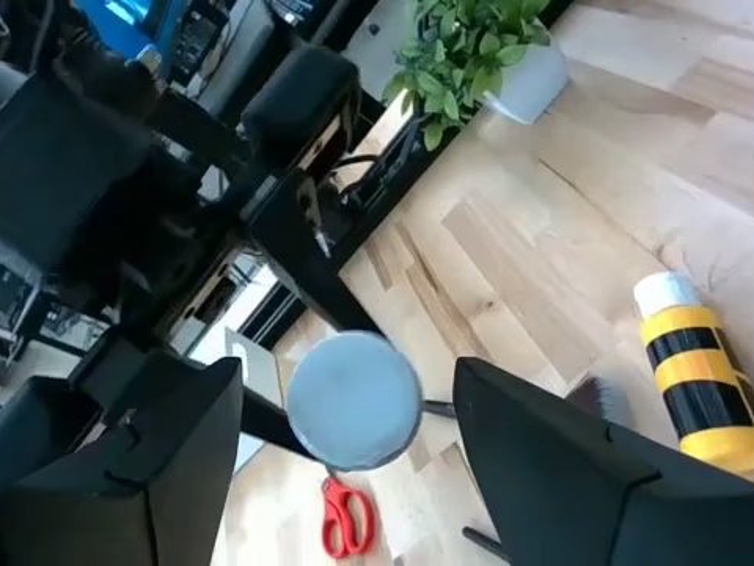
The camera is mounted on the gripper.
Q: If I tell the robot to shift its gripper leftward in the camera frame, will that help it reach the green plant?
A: no
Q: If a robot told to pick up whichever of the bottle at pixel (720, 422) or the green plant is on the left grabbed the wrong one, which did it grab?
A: the bottle
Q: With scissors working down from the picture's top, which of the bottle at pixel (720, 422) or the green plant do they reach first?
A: the green plant
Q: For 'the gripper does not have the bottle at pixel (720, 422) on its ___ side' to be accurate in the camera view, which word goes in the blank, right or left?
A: left
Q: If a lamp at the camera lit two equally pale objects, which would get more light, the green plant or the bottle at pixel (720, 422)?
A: the bottle
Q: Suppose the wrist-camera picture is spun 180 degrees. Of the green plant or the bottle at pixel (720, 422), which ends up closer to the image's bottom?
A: the green plant
